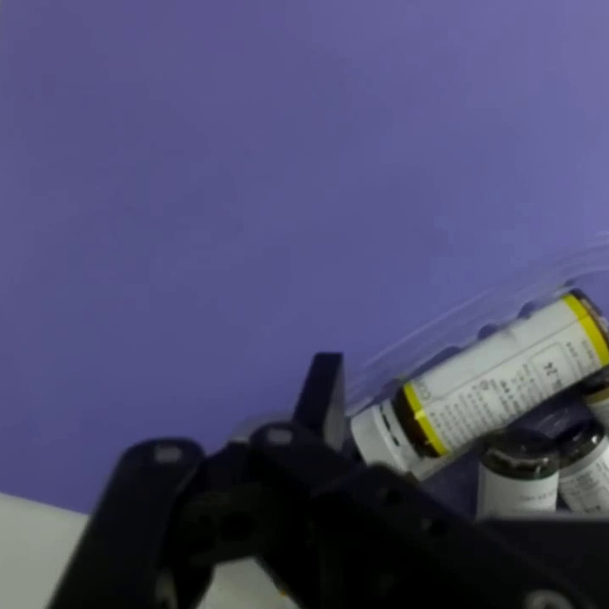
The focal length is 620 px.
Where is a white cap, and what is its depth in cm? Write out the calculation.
Pixel: (383, 445)
Edges: (360, 454), (403, 431)
Apparent span = √((403 - 360)² + (454 - 431)²) = 49 px
Actual span ≈ 1.5 cm
Distance = focal length · actual span / apparent span = 620 · 1.5 / 49 = 19.0 cm
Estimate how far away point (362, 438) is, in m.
0.181
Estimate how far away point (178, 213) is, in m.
0.227
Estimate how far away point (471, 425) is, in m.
0.173
